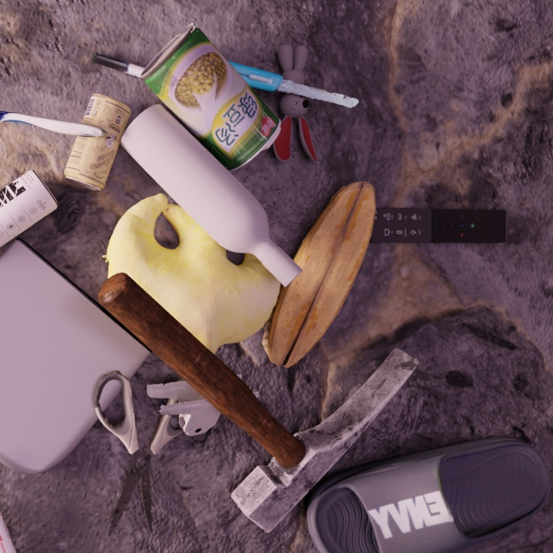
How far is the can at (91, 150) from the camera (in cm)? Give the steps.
Edges: (112, 98), (80, 185)
Actual size across the line of sight ~ 8.4 cm
Size in the image = sqrt((112 - 80)**2 + (185 - 98)**2) = 93 px
Focal length ~ 700 px
Distance = focal length * actual size / size in the image = 700 * 8.4 / 93 = 63.2 cm
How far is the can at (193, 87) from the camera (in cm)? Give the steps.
Edges: (170, 54), (259, 154)
Actual size across the line of sight ~ 12.0 cm
Size in the image = sqrt((259 - 170)**2 + (154 - 54)**2) = 134 px
Distance = focal length * actual size / size in the image = 700 * 12.0 / 134 = 62.7 cm
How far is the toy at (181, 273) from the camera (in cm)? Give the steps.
Edges: (118, 219), (264, 325)
Actual size across the line of sight ~ 16.5 cm
Size in the image = sqrt((264 - 118)**2 + (325 - 219)**2) = 180 px
Distance = focal length * actual size / size in the image = 700 * 16.5 / 180 = 64.2 cm
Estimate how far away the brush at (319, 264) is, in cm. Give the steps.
Edges: (363, 182), (281, 366)
Actual size across the line of sight ~ 19.5 cm
Size in the image = sqrt((363 - 281)**2 + (366 - 182)**2) = 201 px
Distance = focal length * actual size / size in the image = 700 * 19.5 / 201 = 67.9 cm
